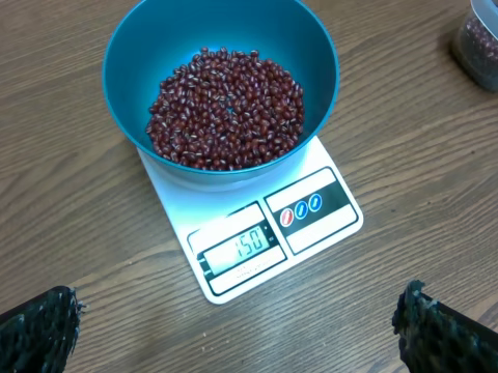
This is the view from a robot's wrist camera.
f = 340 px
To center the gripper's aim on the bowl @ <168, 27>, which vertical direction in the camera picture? up
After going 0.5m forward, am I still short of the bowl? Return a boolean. false
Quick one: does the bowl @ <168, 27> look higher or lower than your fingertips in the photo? higher
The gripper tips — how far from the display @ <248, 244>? 0.191m
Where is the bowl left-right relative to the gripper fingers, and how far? left by 0.062m
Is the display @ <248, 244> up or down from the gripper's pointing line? down
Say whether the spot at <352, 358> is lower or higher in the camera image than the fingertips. lower
